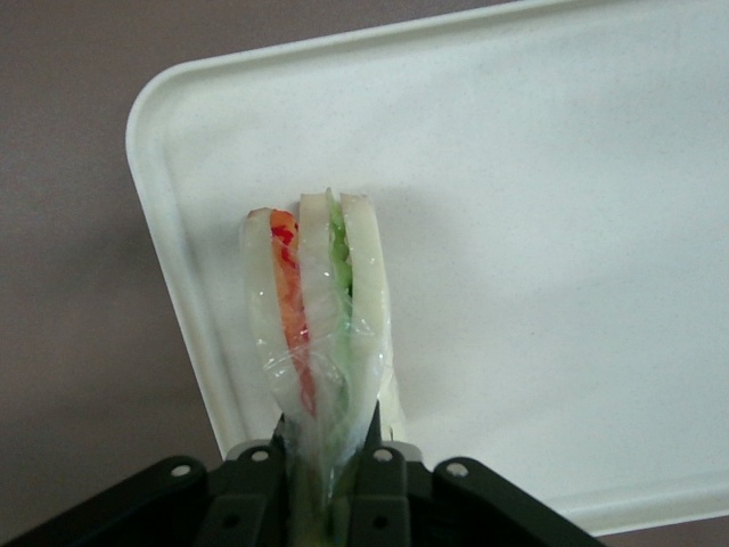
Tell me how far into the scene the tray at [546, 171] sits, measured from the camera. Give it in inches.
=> 8 in
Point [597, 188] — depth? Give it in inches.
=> 8 in
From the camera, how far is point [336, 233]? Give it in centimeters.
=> 15 cm
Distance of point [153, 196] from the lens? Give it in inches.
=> 7 in
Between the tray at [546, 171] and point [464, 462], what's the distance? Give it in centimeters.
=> 14 cm
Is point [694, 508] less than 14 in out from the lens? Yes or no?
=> Yes
